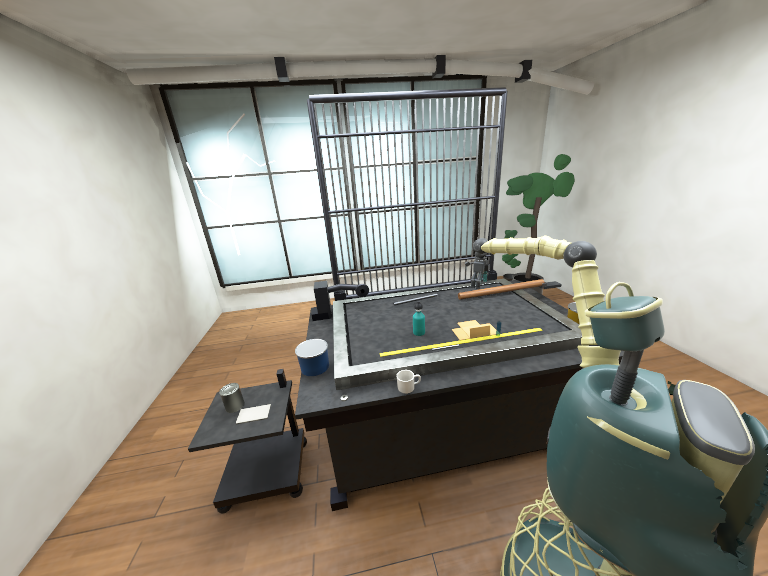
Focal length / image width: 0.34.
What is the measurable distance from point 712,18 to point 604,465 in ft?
12.347

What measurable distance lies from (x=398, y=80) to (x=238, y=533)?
4683 millimetres

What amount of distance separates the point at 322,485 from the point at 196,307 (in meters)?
2.962

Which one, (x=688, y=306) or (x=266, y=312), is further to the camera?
(x=266, y=312)

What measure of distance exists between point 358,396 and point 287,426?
1.277 metres

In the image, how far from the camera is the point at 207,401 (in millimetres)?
2712

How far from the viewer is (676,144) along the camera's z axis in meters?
2.714

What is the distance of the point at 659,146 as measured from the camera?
285.6 cm

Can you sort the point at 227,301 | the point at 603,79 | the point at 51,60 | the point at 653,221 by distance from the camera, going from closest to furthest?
the point at 51,60
the point at 653,221
the point at 603,79
the point at 227,301

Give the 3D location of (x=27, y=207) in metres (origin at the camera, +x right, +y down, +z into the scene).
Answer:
(-2.306, -0.521, 1.860)

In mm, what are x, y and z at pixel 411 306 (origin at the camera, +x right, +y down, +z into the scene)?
(209, 140, 2182)

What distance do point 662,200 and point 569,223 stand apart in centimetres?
120.8

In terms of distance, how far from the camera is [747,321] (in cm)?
238.6

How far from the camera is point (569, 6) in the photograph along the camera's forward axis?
2.301 m

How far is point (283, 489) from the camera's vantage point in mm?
1800

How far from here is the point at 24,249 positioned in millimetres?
1811

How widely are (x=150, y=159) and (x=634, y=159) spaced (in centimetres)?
530.9

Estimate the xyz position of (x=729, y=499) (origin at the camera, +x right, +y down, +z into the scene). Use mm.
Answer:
(901, 552, 750)

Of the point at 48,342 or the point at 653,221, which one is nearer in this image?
the point at 48,342

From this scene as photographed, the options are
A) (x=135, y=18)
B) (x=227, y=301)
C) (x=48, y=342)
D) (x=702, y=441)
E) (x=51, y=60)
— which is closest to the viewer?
(x=702, y=441)

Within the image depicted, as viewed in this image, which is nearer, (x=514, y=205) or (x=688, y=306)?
(x=688, y=306)

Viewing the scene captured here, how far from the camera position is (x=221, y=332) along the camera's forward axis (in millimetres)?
3923

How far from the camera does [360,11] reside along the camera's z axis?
84.49 inches
